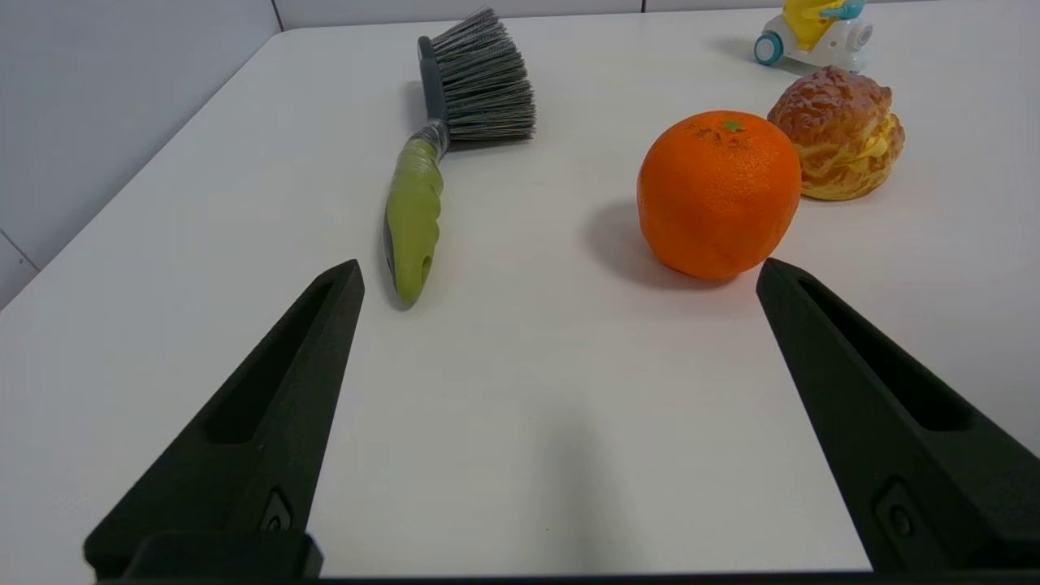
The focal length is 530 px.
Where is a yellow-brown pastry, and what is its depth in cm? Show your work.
Position in the image: (832, 114)
Endpoints: (815, 74), (869, 191)
Span in the image = sqrt((869 - 815)^2 + (191 - 74)^2) = 129 px
Real span: about 7.4 cm
Depth = focal length * real span / span in the image = 530 * 7.4 / 129 = 30.4 cm
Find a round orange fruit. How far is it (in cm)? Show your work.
Position in the image: (720, 173)
Endpoints: (719, 111), (719, 279)
Span in the image = 279 - 111 = 168 px
Real span: about 7.5 cm
Depth = focal length * real span / span in the image = 530 * 7.5 / 168 = 23.7 cm
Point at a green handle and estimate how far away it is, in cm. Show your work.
Position in the image: (417, 185)
Endpoints: (385, 218), (436, 222)
Span in the image = sqrt((436 - 385)^2 + (222 - 218)^2) = 51 px
Real span: about 2.6 cm
Depth = focal length * real span / span in the image = 530 * 2.6 / 51 = 27.0 cm
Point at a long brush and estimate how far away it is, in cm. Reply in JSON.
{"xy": [478, 92], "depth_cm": 36.9}
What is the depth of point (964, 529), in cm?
6.4
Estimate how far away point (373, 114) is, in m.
0.426
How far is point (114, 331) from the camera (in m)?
0.258
